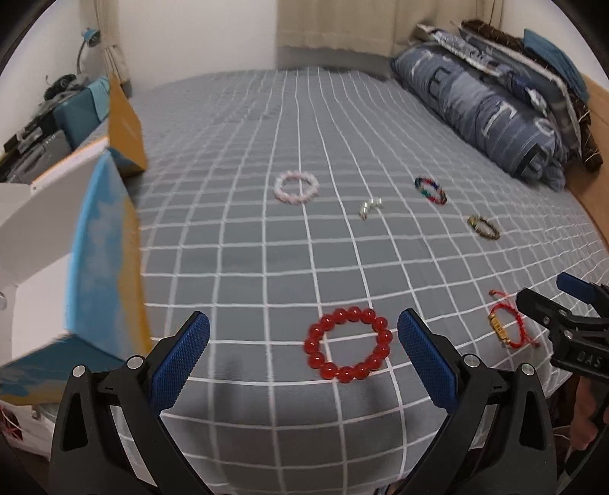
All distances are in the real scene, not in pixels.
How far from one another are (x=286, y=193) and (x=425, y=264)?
0.20 m

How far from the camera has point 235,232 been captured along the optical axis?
0.879 feet

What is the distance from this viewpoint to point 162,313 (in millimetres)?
200

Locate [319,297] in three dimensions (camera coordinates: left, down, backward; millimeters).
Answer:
(-15, 45, -221)

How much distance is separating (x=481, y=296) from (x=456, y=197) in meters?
0.20

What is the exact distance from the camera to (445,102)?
61.0cm

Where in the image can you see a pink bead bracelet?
(296, 186)

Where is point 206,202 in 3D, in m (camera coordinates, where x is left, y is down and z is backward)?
(0.135, -0.067, -0.304)

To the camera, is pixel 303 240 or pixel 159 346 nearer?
pixel 159 346

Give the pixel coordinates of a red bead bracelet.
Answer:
(347, 345)

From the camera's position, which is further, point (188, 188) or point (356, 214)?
point (188, 188)

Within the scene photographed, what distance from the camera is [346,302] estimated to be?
8.54 inches

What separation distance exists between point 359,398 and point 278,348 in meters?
0.08

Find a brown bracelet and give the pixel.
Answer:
(484, 226)

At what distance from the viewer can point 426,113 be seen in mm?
735

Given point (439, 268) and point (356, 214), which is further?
point (356, 214)

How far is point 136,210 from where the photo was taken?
29.0cm

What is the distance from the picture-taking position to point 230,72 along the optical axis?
86.5 centimetres

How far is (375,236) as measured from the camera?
272 mm

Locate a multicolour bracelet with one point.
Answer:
(429, 190)

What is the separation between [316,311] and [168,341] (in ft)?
0.49

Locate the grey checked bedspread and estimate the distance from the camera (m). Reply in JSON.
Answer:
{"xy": [266, 247], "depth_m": 0.255}
